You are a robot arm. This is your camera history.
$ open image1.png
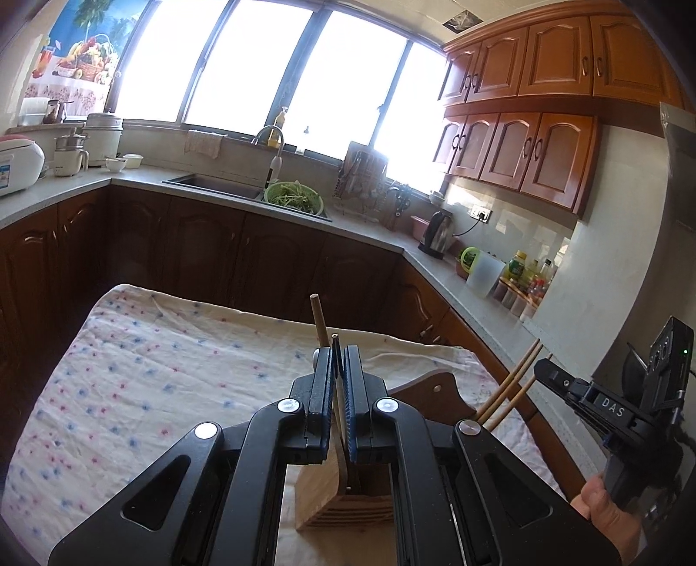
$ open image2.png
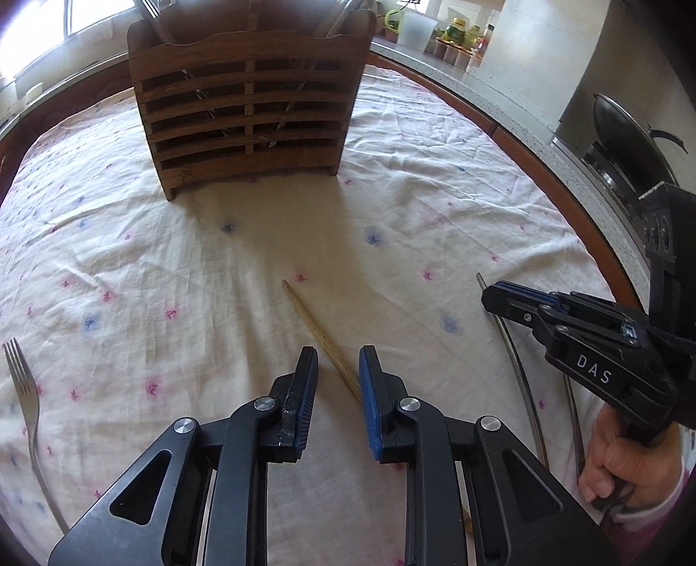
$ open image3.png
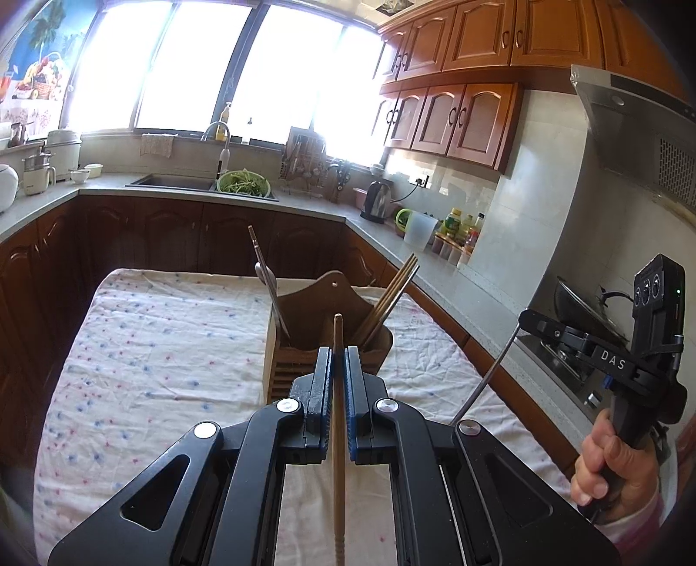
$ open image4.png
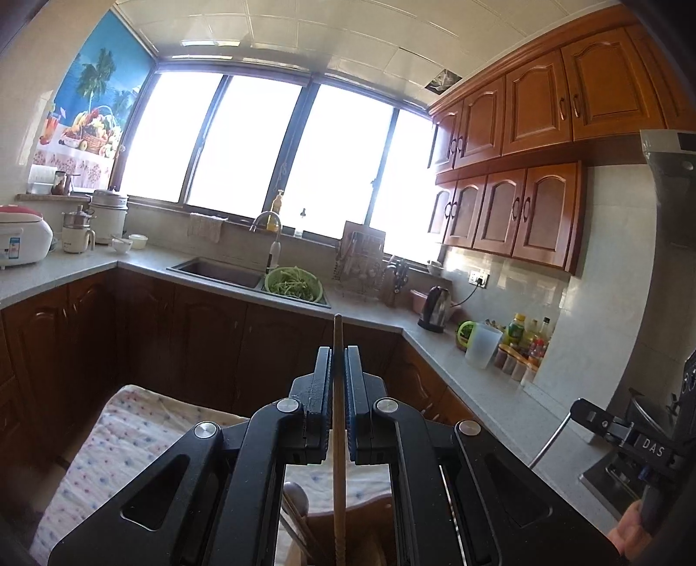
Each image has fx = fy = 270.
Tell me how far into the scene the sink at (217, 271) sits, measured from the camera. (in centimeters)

Around 141.7 centimetres.

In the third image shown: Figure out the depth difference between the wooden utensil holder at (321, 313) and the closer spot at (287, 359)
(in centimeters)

Around 5.4 centimetres.

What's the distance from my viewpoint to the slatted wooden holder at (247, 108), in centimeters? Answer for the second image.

Around 13.6 centimetres.

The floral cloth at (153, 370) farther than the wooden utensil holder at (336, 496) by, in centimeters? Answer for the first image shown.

Around 15.0 centimetres.

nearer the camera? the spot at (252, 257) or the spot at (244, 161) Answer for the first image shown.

The spot at (252, 257).

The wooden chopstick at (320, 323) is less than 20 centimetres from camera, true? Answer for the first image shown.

Yes.

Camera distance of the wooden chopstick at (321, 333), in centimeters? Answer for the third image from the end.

Around 13.6 centimetres.

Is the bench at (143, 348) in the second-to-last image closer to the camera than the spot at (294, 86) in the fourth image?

Yes.

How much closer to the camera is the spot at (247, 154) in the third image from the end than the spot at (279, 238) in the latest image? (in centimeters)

135.4 centimetres.

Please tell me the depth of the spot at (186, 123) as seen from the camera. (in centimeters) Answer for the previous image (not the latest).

Around 140.2 centimetres.

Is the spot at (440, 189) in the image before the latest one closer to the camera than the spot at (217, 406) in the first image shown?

No.

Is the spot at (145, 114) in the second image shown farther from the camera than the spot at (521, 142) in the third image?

No.

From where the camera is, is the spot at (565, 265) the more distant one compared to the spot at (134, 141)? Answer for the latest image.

No.

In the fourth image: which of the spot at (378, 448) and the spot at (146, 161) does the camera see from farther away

The spot at (146, 161).

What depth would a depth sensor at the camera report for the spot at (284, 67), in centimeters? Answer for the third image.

Around 142.6 centimetres.

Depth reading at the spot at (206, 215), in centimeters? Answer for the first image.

Around 100.5 centimetres.

